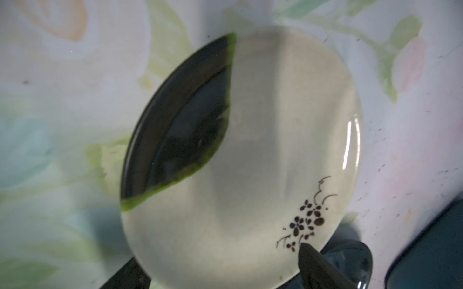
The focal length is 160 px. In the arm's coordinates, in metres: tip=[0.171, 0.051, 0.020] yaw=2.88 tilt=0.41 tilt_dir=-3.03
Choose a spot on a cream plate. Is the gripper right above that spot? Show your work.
Cream plate: pixel (219, 230)
Going straight down, the gripper lands at: (214, 232)
Error right in the image ≈ 0.002 m
Error up in the image ≈ 0.006 m
Image right, in the arm's axes = (cos(yaw), sin(yaw)) = (cos(2.88), sin(2.88)) = (-0.966, 0.259)
Image up, in the arm's axes = (-sin(yaw), cos(yaw)) = (-0.259, -0.966)
Move = error right × image right + error up × image up = 0.002 × (-0.966, 0.259) + 0.006 × (-0.259, -0.966) = (-0.003, -0.005) m
Target = tip + move = (0.171, 0.051) + (-0.003, -0.005) = (0.168, 0.046) m
Distance to move = √((-0.003)² + (-0.005)²) = 0.006 m
Lined up (within 0.02 m)? 0.006 < 0.02, so yes
